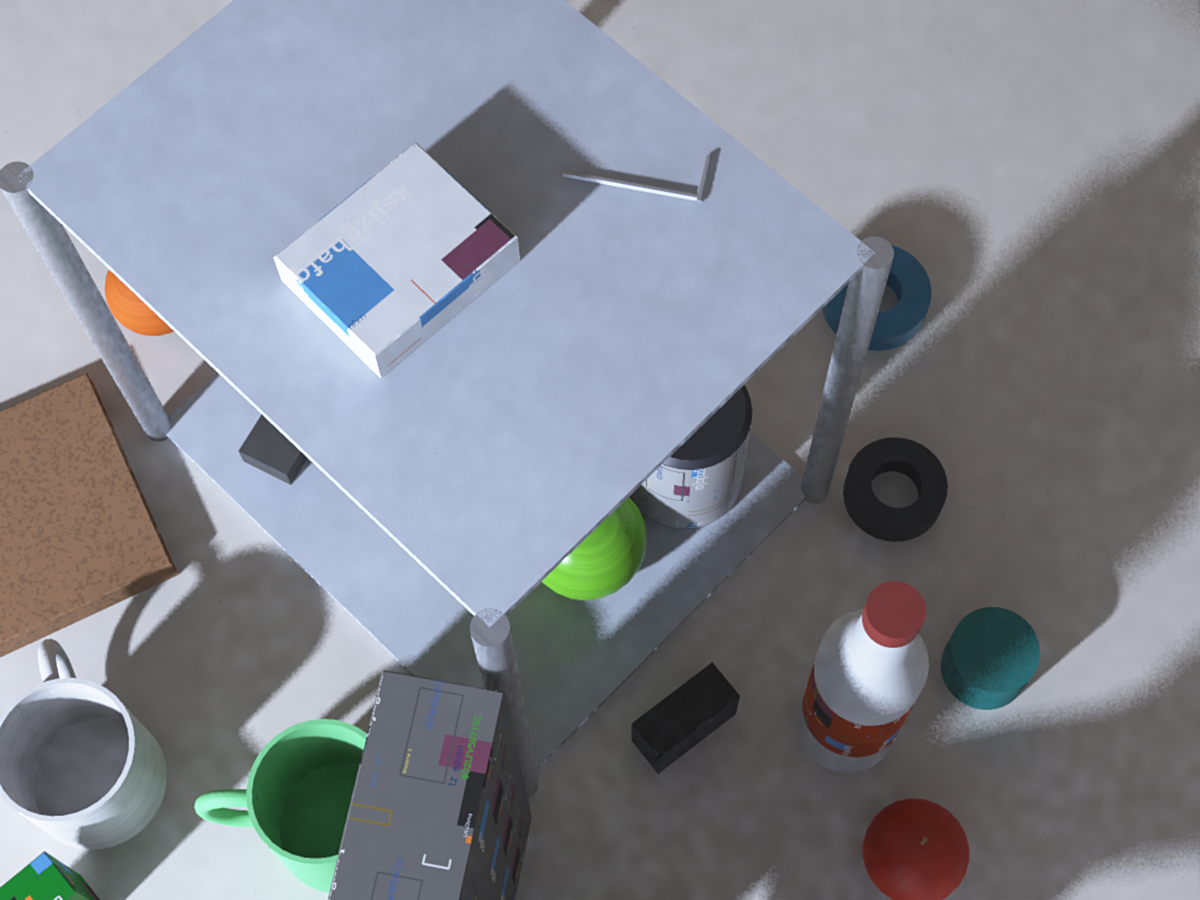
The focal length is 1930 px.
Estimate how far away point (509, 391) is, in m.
0.91
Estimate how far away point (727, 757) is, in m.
1.17
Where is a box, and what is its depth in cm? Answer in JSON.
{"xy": [398, 259], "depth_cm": 90.9}
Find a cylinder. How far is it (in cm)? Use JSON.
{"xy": [990, 658], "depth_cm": 114.9}
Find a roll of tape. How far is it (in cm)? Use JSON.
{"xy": [907, 464], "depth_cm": 122.1}
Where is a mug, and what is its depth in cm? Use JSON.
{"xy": [78, 759], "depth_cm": 116.9}
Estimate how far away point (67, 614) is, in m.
1.19
